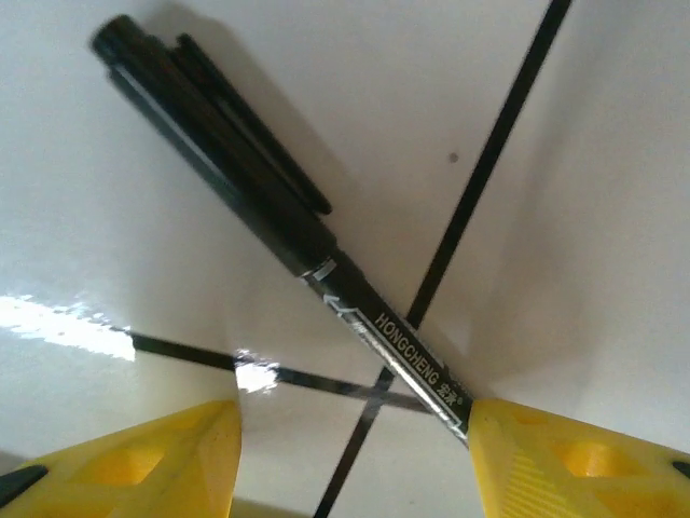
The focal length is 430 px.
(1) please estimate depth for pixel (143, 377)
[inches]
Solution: Roughly 3.5 inches
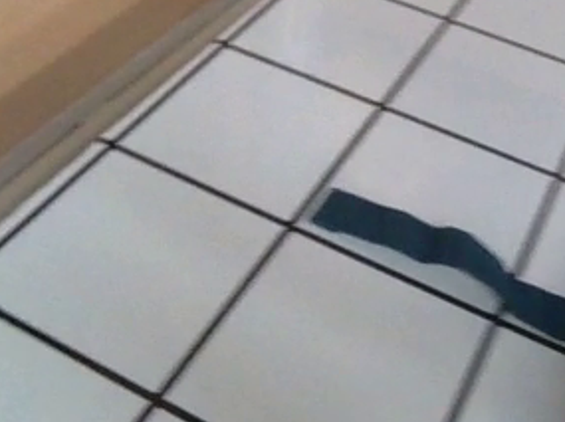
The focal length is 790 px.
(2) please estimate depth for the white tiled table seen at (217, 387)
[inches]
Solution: Roughly 11.8 inches
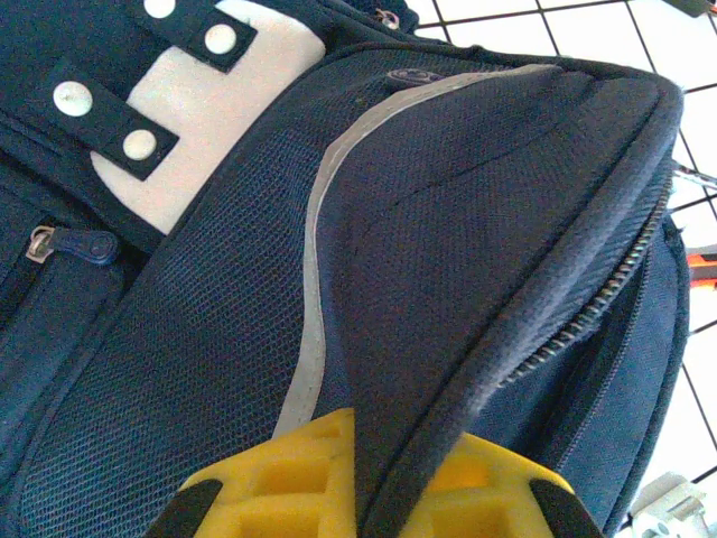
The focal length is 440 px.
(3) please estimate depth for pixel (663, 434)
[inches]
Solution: Roughly 13.2 inches
